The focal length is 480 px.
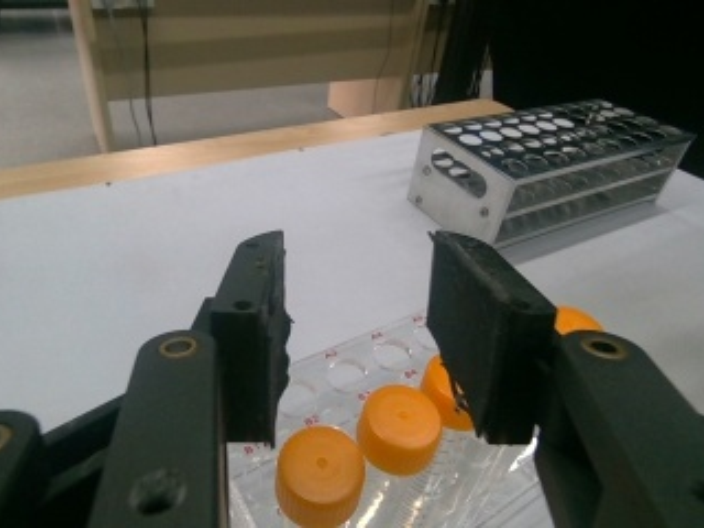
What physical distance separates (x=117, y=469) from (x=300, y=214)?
37.3cm

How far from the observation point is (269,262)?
0.095 meters

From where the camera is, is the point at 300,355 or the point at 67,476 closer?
the point at 67,476

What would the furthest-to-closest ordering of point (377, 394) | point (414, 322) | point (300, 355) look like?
point (300, 355) > point (414, 322) > point (377, 394)

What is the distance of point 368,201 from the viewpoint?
448 mm

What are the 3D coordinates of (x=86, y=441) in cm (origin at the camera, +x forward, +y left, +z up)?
(6.5, 3.8, -2.5)

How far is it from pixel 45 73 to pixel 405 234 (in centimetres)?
292.7

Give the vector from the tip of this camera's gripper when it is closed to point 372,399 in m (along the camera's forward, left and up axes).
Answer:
(0.014, -0.006, -0.034)

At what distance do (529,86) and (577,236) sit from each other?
1.202m

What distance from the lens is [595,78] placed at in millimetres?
1269

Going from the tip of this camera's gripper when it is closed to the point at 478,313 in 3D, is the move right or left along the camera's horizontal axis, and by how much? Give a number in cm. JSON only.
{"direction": "right", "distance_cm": 2.3}

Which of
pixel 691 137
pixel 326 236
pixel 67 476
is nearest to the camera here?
pixel 67 476

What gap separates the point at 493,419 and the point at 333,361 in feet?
0.402

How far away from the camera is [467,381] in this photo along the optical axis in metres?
0.093

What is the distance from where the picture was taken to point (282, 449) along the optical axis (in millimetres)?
113

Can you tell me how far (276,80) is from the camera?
65.60 inches

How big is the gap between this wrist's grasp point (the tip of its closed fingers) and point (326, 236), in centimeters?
28.5

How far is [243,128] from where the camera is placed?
7.161 ft

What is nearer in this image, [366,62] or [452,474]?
[452,474]

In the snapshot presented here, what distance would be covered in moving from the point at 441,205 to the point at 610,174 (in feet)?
0.495

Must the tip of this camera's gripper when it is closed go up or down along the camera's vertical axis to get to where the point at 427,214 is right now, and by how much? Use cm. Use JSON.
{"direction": "up", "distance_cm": 4.7}

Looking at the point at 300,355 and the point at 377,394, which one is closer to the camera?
the point at 377,394

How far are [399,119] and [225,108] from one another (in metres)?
1.919

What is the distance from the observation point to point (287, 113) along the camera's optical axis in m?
2.411

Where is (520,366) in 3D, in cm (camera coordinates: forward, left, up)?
(8.1, -2.8, -1.7)

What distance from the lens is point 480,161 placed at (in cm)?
37.4

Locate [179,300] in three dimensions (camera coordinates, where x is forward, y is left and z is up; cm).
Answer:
(31.4, 11.7, -2.5)
